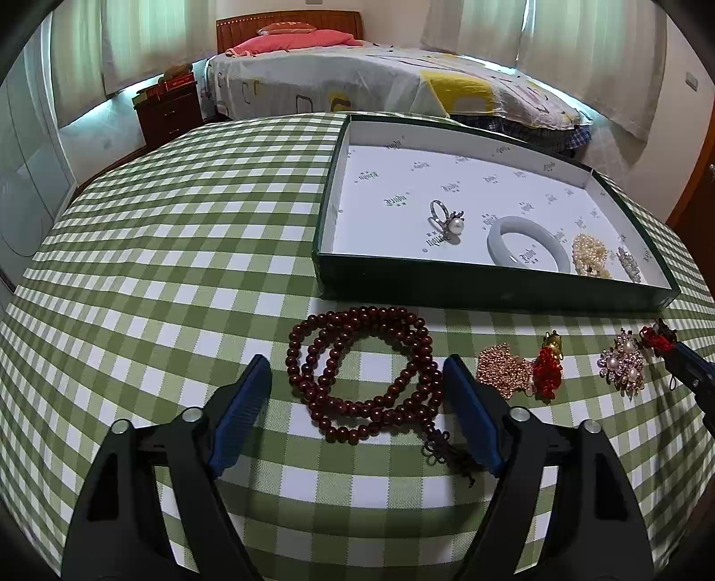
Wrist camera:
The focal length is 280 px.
1. Give the 3D distance separating the surface at (355, 108) and the surface at (522, 229).
about 50 cm
2. What's the range from the camera to the surface at (286, 140)?
about 28 cm
3. How far from the camera would you say the surface at (217, 138) is?
about 30 cm
4. How far apart, point to point, are the surface at (286, 140) and the surface at (225, 423)?
about 31 cm
5. Need depth of the surface at (355, 108) from the camera.
about 51 cm
6. depth of the surface at (522, 229)
about 19 cm
7. What's the depth to the surface at (456, 202)?
about 21 cm
8. Estimate how far from the lens the surface at (225, 423) is.
about 7 cm
